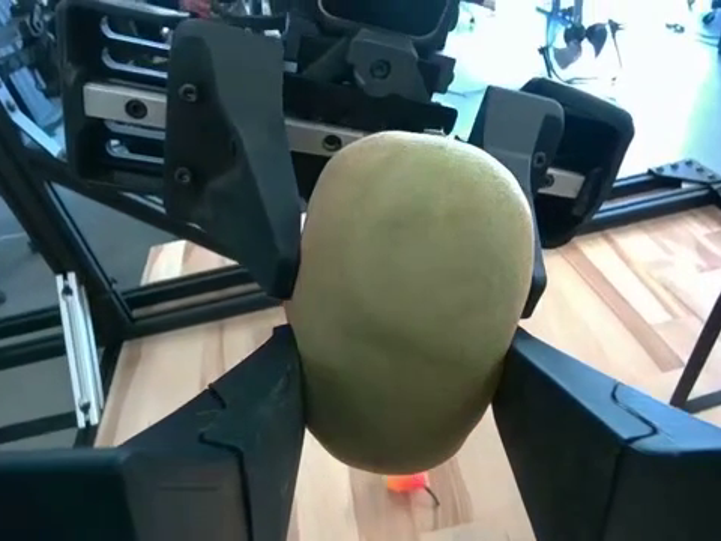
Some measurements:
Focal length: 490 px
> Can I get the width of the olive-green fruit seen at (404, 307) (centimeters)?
My estimate is 4.1 cm.
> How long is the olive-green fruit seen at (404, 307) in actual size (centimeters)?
around 6.5 cm
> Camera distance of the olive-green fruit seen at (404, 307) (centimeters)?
It's 8.5 cm away.
